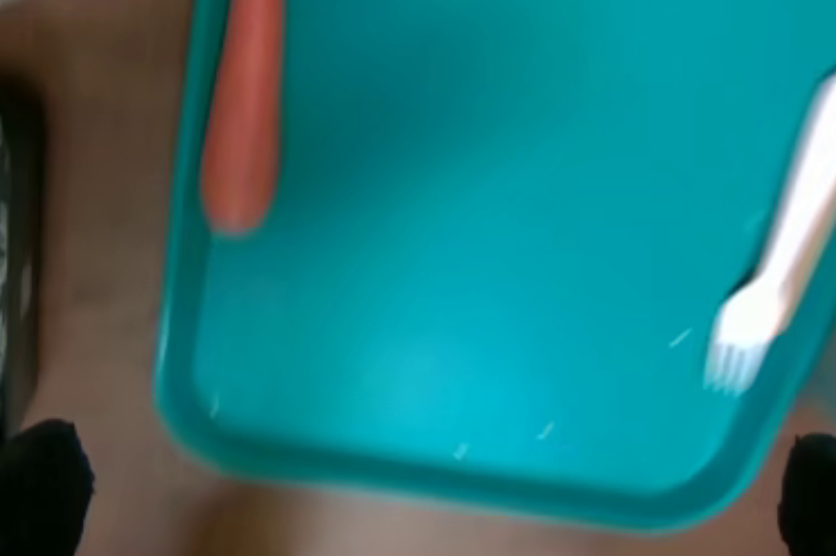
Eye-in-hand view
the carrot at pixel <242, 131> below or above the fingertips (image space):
Above.
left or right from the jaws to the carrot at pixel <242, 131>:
Left.
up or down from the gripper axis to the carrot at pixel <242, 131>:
Down.
